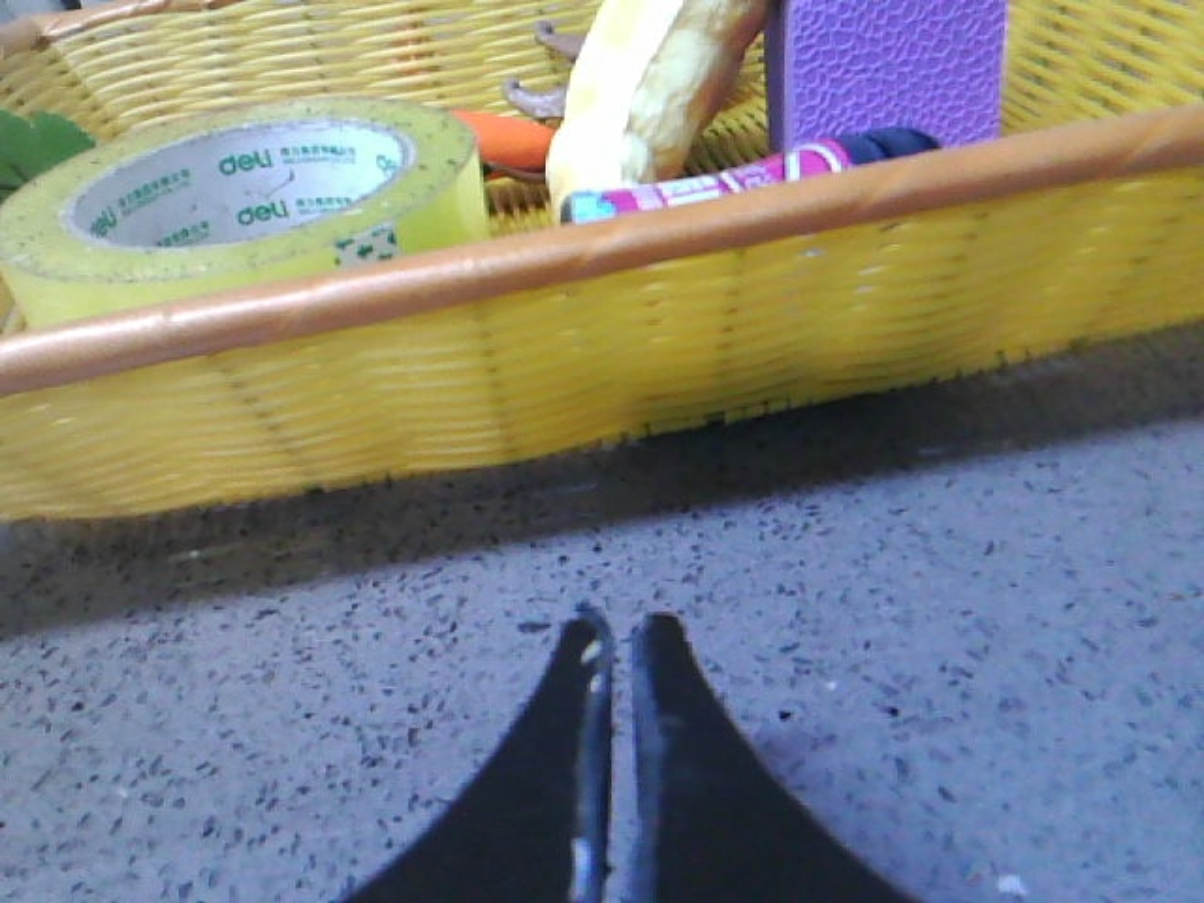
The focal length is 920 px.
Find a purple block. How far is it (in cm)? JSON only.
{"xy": [851, 64], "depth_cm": 26.9}
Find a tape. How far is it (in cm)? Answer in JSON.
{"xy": [194, 205], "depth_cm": 25.6}
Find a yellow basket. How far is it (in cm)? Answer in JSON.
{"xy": [540, 339], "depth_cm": 16.1}
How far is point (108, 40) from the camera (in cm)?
36.2
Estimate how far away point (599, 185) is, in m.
0.27
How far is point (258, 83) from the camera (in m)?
0.37
